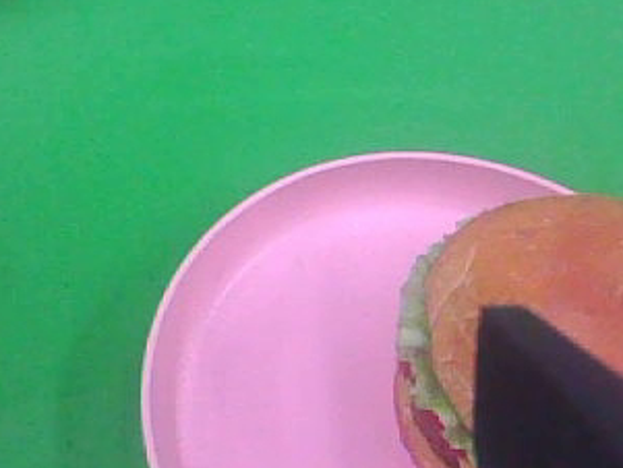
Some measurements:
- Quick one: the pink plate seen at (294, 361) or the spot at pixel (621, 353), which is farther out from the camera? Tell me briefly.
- I think the pink plate seen at (294, 361).
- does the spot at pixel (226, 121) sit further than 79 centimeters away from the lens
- no
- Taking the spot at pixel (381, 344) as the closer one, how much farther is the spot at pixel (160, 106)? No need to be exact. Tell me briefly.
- I'd say 7 centimeters.
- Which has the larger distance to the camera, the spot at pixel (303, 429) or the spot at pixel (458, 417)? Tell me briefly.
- The spot at pixel (303, 429) sits farther back.
